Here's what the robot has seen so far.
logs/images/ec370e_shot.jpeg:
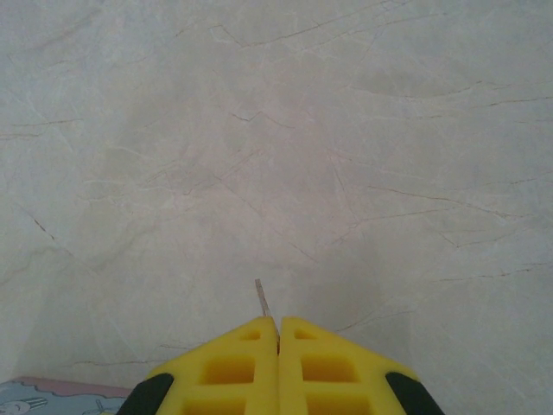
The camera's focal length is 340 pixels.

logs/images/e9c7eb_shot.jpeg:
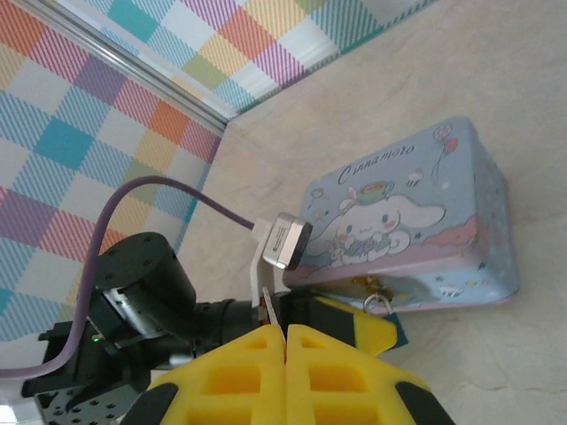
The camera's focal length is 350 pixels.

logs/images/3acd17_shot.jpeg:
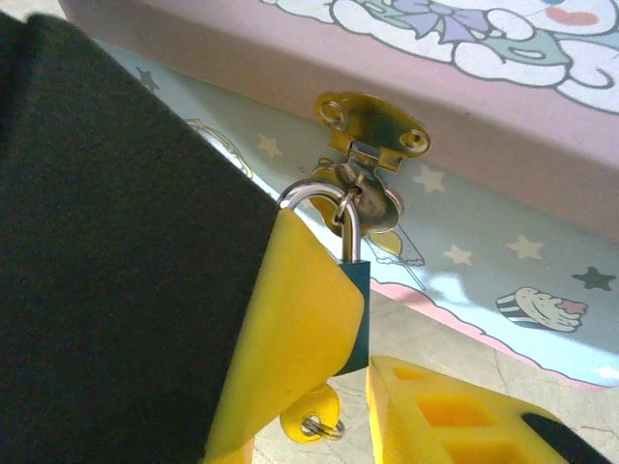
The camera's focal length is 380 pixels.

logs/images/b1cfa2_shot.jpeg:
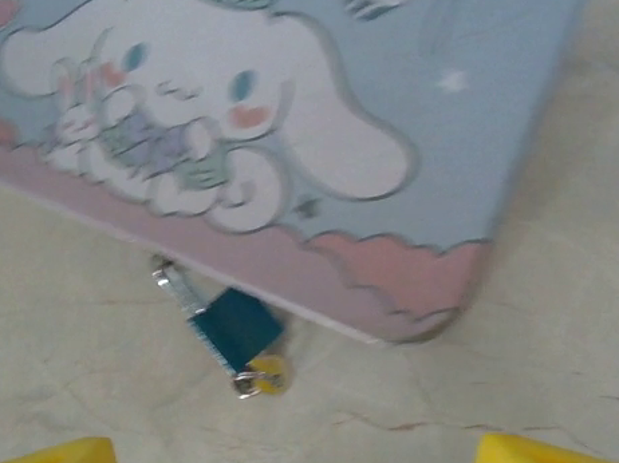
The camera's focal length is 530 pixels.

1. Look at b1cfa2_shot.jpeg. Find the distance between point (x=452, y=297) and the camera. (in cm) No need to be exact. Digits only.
11
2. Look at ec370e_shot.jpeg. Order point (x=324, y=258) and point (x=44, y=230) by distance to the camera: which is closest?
point (x=324, y=258)
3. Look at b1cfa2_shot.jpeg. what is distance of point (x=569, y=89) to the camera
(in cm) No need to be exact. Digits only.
19
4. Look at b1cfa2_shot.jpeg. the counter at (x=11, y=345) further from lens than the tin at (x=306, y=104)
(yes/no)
Yes
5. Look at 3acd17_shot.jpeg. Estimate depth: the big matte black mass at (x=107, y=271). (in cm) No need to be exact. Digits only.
4
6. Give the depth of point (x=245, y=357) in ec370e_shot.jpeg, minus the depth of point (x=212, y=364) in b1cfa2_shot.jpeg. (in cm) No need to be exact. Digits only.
-12
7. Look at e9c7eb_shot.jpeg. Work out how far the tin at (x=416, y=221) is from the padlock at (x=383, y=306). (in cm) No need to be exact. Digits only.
7
